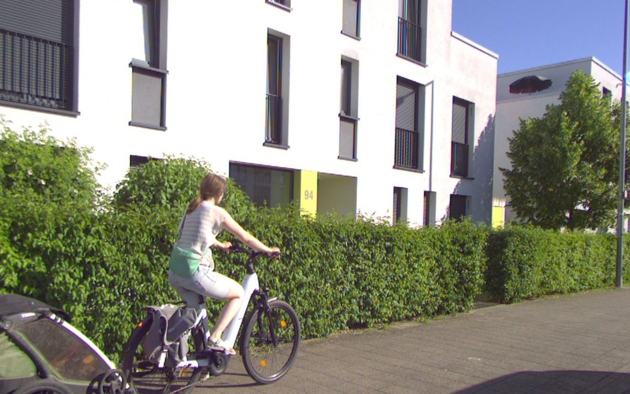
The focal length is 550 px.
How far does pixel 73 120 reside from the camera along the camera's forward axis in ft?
27.1

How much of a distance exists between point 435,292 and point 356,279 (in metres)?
2.19

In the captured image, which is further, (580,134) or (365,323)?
(580,134)

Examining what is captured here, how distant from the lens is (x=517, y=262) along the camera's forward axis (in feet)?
38.1

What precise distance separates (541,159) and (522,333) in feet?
37.0

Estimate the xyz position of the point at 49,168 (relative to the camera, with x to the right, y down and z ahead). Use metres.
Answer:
(-2.74, -0.30, 5.42)

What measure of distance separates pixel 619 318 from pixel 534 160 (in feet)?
28.9

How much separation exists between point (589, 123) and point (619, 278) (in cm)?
460

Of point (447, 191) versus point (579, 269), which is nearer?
point (579, 269)

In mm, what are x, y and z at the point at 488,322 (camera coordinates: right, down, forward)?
(2605, 1848, 8711)

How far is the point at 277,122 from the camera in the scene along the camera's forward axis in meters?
12.0

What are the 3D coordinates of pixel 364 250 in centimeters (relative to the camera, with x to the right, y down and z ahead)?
(65, 70, 762)

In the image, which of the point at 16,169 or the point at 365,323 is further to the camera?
the point at 365,323

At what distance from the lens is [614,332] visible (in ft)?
27.9

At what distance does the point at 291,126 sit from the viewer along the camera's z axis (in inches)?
469

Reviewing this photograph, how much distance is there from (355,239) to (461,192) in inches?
437

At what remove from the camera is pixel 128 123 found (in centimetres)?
896

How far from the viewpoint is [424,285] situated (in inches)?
347

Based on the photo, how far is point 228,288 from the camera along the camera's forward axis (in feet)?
13.9

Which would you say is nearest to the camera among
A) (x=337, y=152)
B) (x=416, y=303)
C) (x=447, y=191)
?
(x=416, y=303)

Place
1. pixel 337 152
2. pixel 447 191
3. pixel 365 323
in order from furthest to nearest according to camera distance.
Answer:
pixel 447 191
pixel 337 152
pixel 365 323

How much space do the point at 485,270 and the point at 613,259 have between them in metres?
6.42

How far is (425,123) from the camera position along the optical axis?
1609cm
